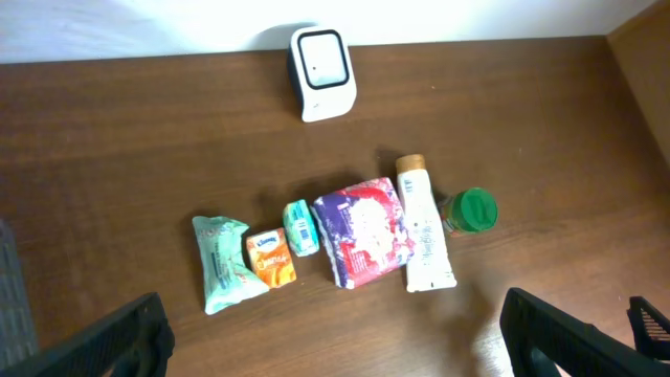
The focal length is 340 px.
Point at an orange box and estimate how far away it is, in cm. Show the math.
Pixel: (266, 244)
Edges: (263, 232), (278, 286)
Size in the image = √((278 - 263)² + (286 - 232)²) = 56 px
Actual size ≈ 7.6 cm
Depth = focal length × actual size / size in the image = 340 × 7.6 / 56 = 46.1 cm
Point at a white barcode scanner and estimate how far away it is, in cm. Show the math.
Pixel: (317, 62)
Edges: (310, 27), (330, 116)
Size in the image = √((330 - 310)² + (116 - 27)²) = 91 px
Actual size ≈ 13.6 cm
Depth = focal length × actual size / size in the image = 340 × 13.6 / 91 = 50.8 cm
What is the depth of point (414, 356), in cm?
51.2
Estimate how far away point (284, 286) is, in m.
0.487
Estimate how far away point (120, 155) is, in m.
0.474
